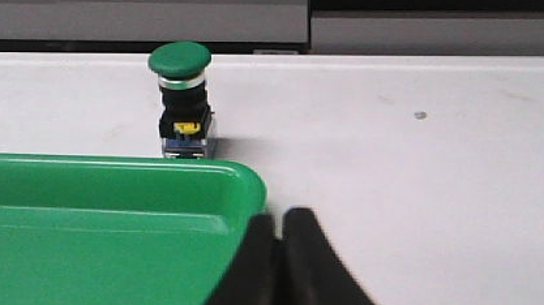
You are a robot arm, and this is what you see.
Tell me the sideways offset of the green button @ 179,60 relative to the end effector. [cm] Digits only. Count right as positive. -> -6.3
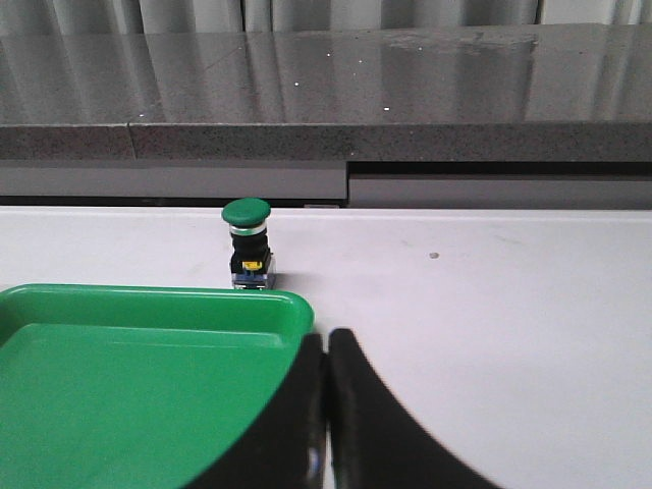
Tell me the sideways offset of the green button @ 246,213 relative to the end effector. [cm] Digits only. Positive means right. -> -6.4
